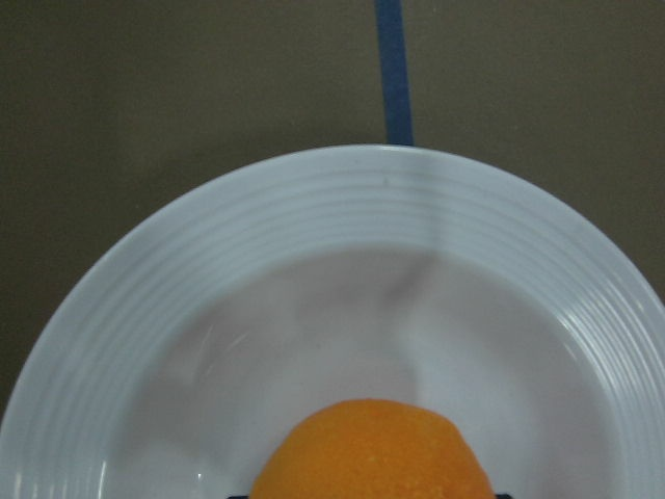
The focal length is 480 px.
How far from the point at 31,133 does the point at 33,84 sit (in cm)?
1.7

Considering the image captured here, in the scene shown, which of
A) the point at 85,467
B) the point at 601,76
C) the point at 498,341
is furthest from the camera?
the point at 601,76

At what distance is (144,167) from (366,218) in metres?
0.08

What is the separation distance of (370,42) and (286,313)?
0.342ft

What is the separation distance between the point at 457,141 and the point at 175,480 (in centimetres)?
15.6

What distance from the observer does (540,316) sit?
160 millimetres

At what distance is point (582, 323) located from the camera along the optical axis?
0.16 meters

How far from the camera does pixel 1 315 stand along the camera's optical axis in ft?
0.55

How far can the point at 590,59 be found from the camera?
18.7 cm

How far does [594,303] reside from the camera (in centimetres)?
15.5

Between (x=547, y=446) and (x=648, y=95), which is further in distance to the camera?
(x=648, y=95)

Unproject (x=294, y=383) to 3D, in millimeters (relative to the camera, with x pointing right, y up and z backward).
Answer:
(-13, -47, -171)

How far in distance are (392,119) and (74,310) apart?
0.408 feet

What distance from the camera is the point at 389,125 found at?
0.18 m

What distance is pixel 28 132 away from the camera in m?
0.17

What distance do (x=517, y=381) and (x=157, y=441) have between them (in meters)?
0.12

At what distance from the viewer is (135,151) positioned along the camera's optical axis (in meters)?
0.17

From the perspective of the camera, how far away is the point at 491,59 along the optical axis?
18.4cm

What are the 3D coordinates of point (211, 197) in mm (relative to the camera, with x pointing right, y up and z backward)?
(-36, 16, -142)

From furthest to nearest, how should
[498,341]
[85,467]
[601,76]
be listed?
[601,76] > [498,341] > [85,467]

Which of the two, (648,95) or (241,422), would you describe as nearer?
(241,422)

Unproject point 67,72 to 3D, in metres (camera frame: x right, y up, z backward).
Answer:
(-0.093, 0.063, -0.169)
